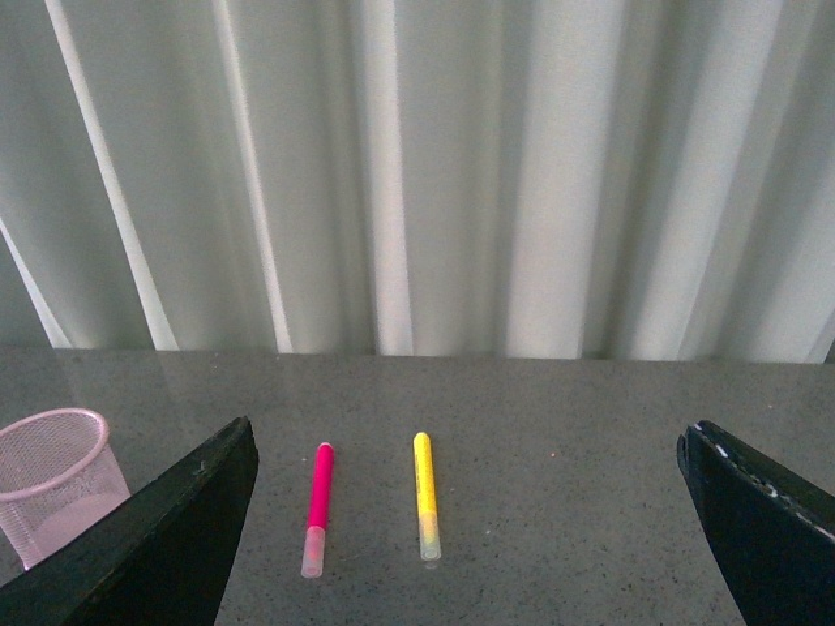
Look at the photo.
If a vertical line through the gripper splits the frame and I delete the piece holding the cup, is it the left or right piece that gets deleted?
Answer: left
If the image centre were the origin and the x-axis pointed left, would the cup's x value be negative or positive?
Answer: positive
